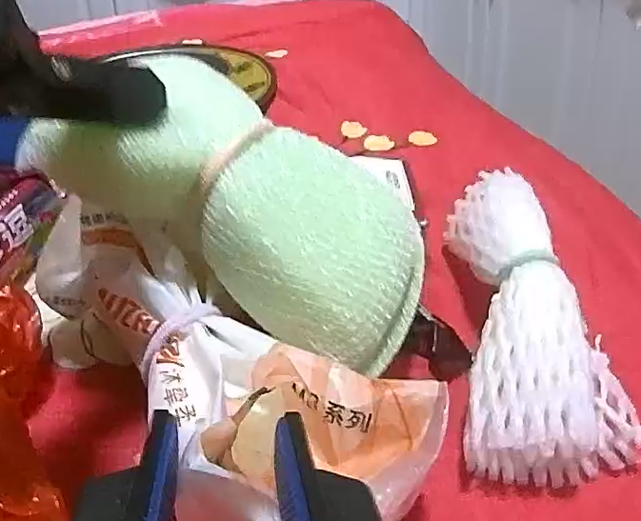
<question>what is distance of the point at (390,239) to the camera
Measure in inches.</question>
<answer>Around 6.6in</answer>
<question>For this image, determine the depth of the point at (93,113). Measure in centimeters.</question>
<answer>Around 14.4cm</answer>
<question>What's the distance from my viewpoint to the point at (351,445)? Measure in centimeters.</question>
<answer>Around 12.0cm</answer>
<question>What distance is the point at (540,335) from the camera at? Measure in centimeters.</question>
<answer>Around 17.4cm</answer>
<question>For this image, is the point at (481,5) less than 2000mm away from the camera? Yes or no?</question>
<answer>Yes</answer>
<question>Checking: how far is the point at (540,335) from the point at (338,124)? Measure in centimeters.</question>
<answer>Around 21.5cm</answer>
